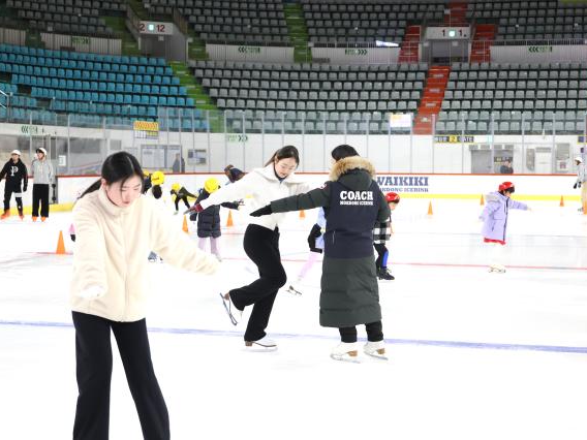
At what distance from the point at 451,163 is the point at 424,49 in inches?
552

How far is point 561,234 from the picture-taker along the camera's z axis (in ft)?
60.4

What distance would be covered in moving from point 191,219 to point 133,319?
181 inches

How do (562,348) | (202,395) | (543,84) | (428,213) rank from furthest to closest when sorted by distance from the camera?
(543,84) → (428,213) → (562,348) → (202,395)

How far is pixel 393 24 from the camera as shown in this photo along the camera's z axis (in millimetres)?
46111

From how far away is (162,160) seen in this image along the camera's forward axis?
3117cm

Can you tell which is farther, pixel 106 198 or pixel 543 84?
pixel 543 84

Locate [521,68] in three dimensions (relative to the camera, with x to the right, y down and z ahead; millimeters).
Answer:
(10049, -6678, 41971)

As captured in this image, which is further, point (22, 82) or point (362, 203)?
point (22, 82)

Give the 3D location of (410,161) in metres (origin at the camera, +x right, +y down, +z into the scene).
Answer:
(4.10, -2.04, 33.19)

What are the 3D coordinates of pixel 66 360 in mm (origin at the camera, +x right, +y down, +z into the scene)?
(-1519, 945, 6325)

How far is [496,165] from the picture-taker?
32.5 meters

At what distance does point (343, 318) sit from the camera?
6.24 metres

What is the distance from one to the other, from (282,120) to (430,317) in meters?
25.6

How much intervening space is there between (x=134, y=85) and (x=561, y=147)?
17.6 metres

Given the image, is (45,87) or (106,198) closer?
(106,198)

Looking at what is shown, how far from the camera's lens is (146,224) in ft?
12.6

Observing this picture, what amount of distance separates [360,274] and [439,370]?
0.81m

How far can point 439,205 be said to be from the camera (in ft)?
96.8

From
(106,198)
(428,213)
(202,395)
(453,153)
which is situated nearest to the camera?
(106,198)

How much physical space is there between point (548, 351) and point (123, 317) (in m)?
4.02

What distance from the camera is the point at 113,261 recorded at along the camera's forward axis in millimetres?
3732

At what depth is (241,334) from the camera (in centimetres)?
741
